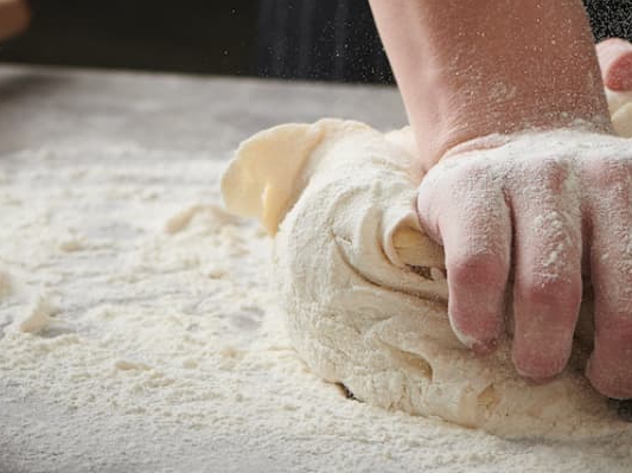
* **the dough at pixel (395, 277) distance from pixel (449, 53):** 8.2 cm
* **pixel (576, 108) distance from pixel (34, 388):** 19.9 cm
* **the dough at pixel (395, 277) distance from lens:** 61.8 cm
* **depth at pixel (34, 388):** 63.8 cm
* **pixel (449, 53) camera depth:** 65.1 cm
* **pixel (576, 108) camera distance:** 65.1 cm
